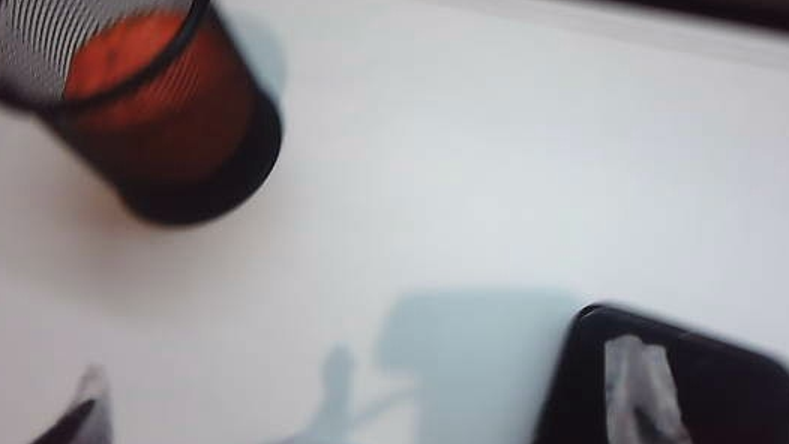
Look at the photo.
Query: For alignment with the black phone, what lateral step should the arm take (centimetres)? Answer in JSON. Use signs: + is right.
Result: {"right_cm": 11.4}
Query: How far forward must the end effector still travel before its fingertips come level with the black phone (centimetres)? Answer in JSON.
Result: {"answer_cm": 9.3}
